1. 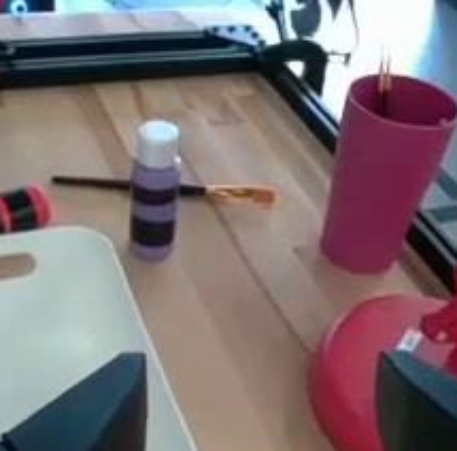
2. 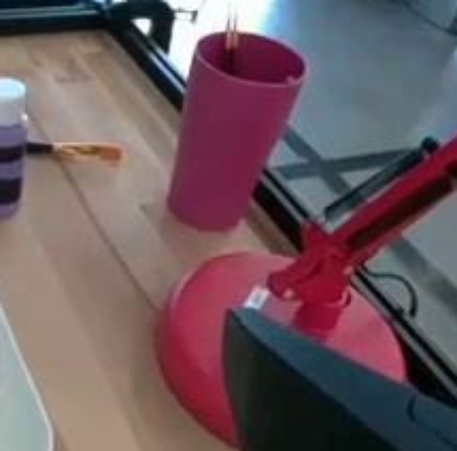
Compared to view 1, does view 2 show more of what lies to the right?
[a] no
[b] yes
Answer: b
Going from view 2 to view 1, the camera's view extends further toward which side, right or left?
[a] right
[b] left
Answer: b
